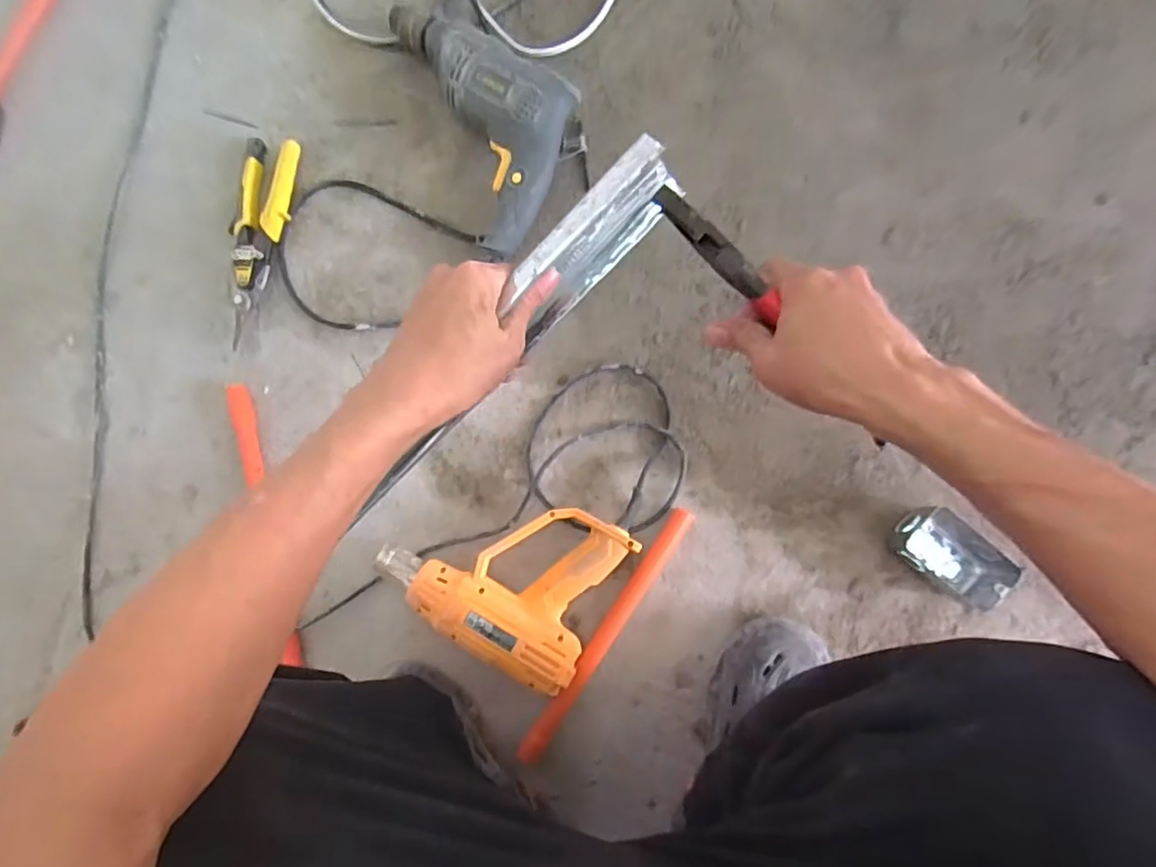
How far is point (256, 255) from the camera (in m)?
0.68
